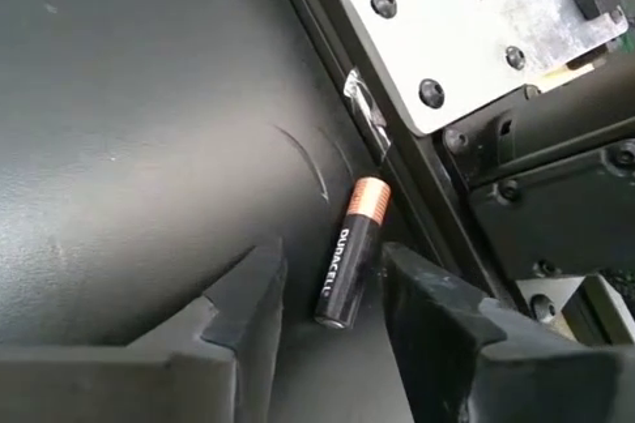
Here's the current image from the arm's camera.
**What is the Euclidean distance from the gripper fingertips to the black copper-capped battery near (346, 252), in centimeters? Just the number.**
0.7

